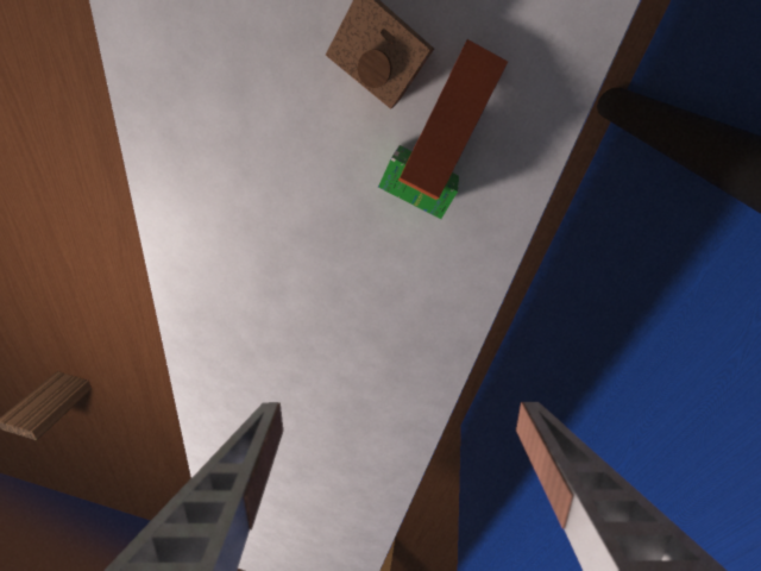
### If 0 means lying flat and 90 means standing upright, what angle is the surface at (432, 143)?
27°

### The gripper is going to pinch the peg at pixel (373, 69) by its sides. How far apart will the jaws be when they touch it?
1.4 inches

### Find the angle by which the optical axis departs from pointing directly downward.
35°

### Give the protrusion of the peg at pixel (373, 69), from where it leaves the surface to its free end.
0.4 inches

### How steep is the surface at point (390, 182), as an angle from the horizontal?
0°

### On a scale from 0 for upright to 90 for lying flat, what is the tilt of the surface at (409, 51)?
90°

